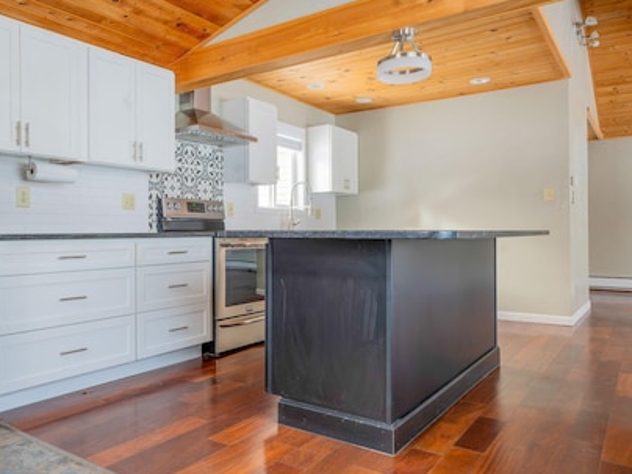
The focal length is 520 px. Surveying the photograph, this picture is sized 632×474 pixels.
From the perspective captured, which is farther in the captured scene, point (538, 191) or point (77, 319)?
point (538, 191)

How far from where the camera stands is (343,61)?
446 centimetres

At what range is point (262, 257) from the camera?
4055 millimetres

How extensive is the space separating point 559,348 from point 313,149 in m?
2.97

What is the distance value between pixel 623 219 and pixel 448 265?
6.82 m

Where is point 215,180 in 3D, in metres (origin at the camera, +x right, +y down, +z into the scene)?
(-0.90, -0.50, 4.52)

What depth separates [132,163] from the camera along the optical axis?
337cm

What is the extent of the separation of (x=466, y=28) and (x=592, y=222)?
19.0 ft

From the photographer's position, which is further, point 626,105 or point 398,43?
point 626,105

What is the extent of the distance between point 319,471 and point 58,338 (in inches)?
59.4

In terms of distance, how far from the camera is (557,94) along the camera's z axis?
516cm

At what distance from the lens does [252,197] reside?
4950 millimetres

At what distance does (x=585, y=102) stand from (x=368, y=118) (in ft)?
7.60

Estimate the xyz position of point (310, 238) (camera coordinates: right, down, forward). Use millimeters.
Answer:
(-30, 5, 2220)

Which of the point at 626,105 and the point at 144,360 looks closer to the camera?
the point at 144,360

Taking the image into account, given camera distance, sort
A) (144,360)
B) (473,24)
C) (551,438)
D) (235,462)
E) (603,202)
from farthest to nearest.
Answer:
(603,202)
(473,24)
(144,360)
(551,438)
(235,462)

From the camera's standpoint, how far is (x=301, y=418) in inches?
92.5

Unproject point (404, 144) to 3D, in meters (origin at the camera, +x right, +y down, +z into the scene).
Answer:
(0.96, -1.04, 6.02)

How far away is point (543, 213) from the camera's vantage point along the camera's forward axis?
5292mm

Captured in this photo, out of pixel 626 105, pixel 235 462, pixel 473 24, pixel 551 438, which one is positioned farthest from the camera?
pixel 626 105

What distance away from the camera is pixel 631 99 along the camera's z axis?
23.0 feet

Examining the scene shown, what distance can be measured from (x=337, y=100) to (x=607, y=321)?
343 cm

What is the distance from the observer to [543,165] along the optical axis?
17.3 ft
